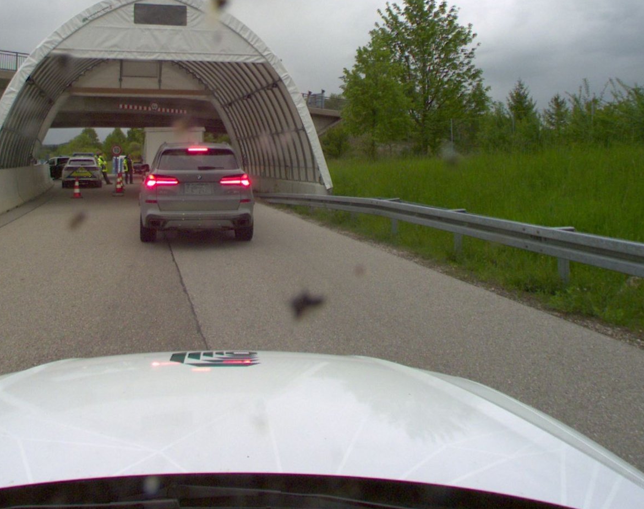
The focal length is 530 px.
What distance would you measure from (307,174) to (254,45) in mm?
5021

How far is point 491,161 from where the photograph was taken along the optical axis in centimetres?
1284

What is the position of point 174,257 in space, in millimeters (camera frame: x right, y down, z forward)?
(-2258, 76, 7986)

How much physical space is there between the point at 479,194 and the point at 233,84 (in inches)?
527

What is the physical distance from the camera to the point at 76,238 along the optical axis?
9118mm

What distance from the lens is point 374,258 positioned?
8306mm

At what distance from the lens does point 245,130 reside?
24384mm

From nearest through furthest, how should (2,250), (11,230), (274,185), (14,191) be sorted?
(2,250) < (11,230) < (14,191) < (274,185)

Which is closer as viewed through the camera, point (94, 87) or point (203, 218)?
point (203, 218)

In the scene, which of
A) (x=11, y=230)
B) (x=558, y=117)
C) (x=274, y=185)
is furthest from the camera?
(x=558, y=117)

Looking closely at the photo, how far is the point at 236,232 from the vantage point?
945 centimetres

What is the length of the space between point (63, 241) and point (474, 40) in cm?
2943

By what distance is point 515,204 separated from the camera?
10495mm

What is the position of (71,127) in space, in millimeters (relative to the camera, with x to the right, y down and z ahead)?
(-21455, -10354, 41828)

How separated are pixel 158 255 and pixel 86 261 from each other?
1124 millimetres

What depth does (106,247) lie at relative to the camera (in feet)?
27.2

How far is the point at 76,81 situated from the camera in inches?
886

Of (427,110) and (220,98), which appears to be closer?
(220,98)

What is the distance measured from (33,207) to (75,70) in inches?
360

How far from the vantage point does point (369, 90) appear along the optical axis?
26709mm

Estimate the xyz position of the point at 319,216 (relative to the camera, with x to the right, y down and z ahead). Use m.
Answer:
(-0.13, -0.89, 13.09)

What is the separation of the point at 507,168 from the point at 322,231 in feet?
13.7
